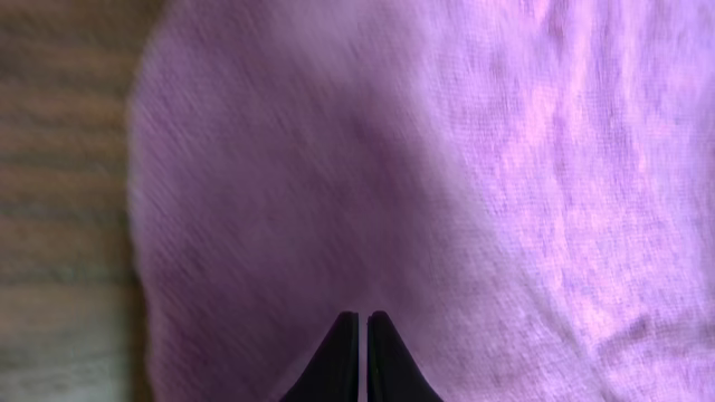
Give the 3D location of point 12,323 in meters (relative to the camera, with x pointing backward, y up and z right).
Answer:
(-0.084, -0.028, -0.081)

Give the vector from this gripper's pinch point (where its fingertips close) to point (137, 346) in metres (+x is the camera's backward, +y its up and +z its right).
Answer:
(0.004, -0.003, -0.056)

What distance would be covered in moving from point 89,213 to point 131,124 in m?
0.025

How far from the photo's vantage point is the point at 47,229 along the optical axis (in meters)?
0.087

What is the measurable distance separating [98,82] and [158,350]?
2.79 inches

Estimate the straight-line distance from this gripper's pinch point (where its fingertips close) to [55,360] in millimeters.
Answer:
73

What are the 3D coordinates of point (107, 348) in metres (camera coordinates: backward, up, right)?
(-0.089, -0.037, -0.063)

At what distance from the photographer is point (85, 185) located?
0.091 m

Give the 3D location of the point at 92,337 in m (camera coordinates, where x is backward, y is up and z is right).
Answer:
(-0.088, -0.034, -0.066)

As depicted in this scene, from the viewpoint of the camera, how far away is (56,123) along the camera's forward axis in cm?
8.9

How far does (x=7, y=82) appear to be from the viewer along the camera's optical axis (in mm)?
87

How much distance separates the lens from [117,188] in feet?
0.304

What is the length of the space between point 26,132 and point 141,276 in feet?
0.145

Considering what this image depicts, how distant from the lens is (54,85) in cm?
9.0

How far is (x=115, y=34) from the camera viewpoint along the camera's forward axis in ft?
0.313

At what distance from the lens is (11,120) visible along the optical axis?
3.41 inches

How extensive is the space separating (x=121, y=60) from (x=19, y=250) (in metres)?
0.053

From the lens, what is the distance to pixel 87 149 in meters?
0.091

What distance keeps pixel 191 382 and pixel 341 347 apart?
0.047 meters
